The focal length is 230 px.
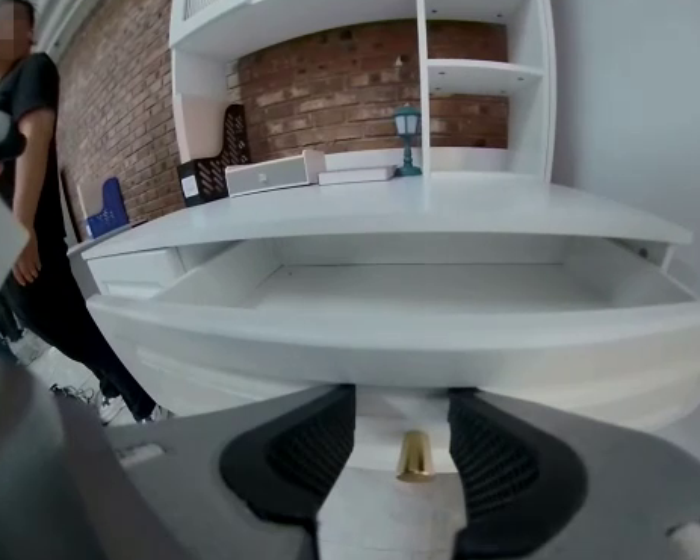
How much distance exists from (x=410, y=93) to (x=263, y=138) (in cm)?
58.0

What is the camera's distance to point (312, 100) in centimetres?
70.8

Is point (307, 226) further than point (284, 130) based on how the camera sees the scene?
No

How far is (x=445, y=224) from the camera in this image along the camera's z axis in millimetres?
157

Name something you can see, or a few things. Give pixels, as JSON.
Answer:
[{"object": "small brass knob", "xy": [413, 456]}]

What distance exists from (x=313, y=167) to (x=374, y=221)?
1.547ft

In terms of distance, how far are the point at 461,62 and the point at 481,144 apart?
1.269 ft

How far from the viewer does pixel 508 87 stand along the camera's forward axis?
0.379 m

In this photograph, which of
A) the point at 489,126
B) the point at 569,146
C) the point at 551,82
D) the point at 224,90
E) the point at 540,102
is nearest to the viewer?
the point at 551,82

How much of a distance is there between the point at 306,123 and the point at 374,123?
25.5 centimetres

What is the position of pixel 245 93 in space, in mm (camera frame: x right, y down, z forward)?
(-452, -722, 745)

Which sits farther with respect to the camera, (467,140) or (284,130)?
(284,130)

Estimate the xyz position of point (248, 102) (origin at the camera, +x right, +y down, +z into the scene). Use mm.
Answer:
(-436, -687, 761)

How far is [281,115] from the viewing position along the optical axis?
760mm

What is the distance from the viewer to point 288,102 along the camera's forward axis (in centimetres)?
72.9

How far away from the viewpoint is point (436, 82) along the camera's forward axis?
43.2 cm

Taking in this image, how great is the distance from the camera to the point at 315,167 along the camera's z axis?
0.567 m

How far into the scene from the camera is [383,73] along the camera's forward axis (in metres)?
0.602
